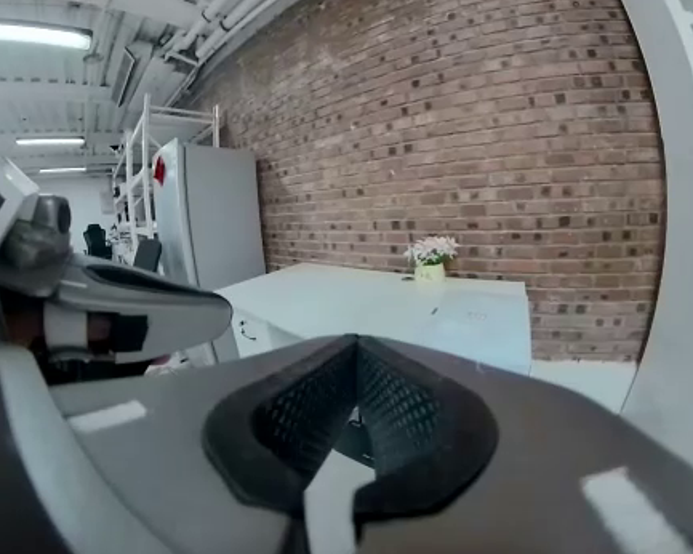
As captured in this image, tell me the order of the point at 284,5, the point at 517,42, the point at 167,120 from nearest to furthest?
the point at 517,42, the point at 284,5, the point at 167,120

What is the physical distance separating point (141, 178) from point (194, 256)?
0.955 metres

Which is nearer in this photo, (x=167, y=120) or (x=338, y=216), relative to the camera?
(x=338, y=216)

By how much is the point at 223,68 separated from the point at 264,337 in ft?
7.694

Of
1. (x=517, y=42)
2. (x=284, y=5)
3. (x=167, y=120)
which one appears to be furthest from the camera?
(x=167, y=120)

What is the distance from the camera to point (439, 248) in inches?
34.48

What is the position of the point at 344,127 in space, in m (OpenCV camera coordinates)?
(-0.015, -0.756, 1.069)

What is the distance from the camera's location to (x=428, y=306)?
0.785 metres

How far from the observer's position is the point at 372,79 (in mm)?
901

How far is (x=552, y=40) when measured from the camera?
436mm

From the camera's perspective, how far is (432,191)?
3.073 ft

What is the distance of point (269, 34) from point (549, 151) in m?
1.947

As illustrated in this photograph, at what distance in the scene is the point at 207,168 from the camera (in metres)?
1.200

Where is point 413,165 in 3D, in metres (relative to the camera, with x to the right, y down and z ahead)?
(0.295, -0.476, 0.944)

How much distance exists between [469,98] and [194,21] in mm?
2121

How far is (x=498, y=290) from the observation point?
2.652 feet

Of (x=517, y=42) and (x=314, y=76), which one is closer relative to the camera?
(x=517, y=42)

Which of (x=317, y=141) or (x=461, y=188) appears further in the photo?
(x=317, y=141)

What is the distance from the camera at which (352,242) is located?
1.255 metres

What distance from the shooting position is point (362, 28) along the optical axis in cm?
81.7

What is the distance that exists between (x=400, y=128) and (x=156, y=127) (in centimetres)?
199.1

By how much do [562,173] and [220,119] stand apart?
97.29 inches

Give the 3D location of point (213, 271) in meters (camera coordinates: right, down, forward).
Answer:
(-0.787, -0.007, 1.357)
